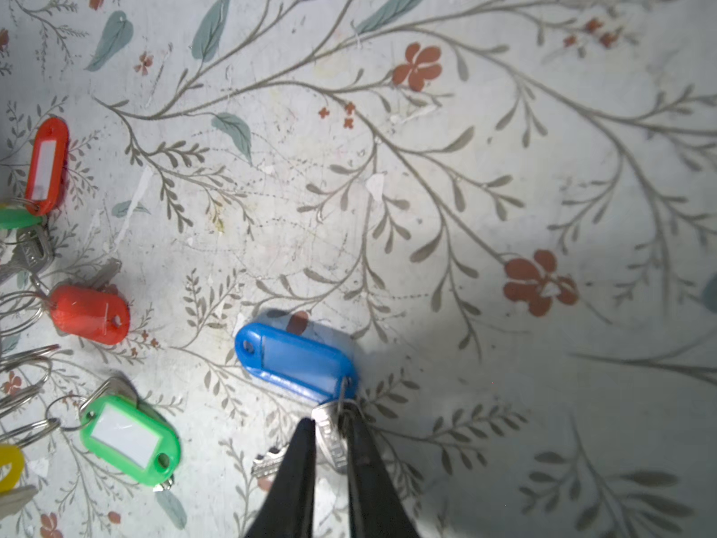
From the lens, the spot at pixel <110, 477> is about 5 inches away.
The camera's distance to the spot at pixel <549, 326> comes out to 4 inches.
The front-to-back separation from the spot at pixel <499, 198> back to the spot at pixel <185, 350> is 1 inch.
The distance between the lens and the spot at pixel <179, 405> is 5 inches.
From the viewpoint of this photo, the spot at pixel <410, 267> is 4 inches away.
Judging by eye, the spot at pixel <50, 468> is 6 inches from the camera.
